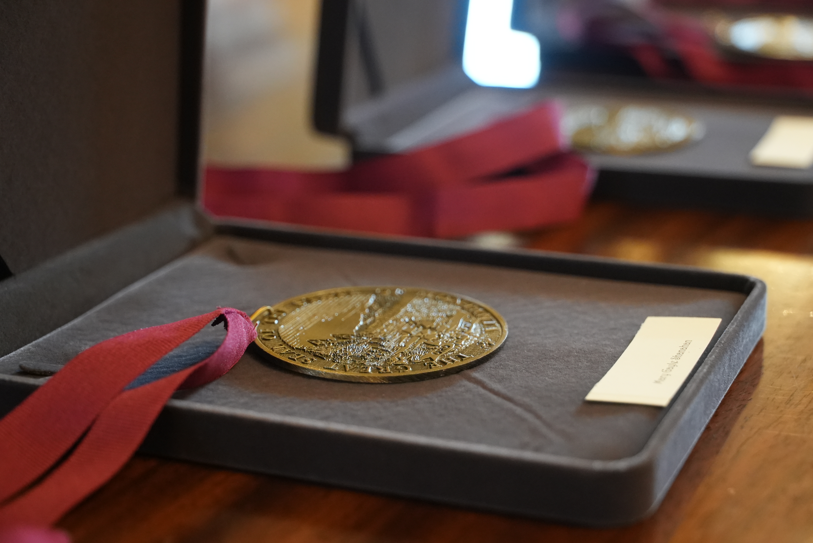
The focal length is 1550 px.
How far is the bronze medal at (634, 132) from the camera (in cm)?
68.8
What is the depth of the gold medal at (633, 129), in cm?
68.8
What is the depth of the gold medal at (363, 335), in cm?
45.5
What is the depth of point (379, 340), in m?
0.454
